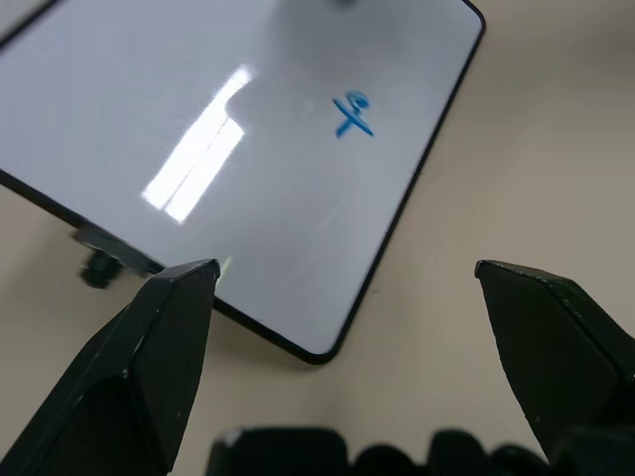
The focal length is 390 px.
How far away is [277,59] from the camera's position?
0.669 ft

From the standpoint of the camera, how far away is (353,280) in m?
0.194

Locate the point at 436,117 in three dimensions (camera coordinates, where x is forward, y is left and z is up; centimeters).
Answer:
(23.7, -7.3, 7.6)

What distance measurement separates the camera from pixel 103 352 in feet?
0.202

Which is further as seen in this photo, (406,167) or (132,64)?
(406,167)

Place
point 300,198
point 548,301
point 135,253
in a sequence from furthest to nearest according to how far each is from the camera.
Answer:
point 300,198, point 135,253, point 548,301

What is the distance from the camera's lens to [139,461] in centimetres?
6.5

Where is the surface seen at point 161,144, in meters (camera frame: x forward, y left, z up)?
(0.172, 0.069, 0.043)

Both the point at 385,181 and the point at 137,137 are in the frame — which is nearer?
the point at 137,137

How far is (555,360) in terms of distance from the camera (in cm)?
7.2

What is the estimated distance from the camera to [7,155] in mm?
148

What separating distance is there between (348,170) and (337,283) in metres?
0.060

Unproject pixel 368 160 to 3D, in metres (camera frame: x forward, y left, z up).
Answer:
(0.211, -0.028, 0.044)

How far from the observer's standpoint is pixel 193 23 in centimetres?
19.1

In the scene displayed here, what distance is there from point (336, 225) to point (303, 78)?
0.082m

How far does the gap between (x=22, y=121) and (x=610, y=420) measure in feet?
0.662

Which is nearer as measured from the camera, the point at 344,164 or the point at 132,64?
the point at 132,64

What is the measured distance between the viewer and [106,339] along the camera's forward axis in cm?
6.4

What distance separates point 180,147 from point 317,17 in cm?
11.5

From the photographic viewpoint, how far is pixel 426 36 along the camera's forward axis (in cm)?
25.1

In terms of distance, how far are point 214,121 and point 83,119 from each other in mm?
54

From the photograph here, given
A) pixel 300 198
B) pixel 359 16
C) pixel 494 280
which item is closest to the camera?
pixel 494 280

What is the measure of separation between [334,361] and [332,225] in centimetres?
6.8
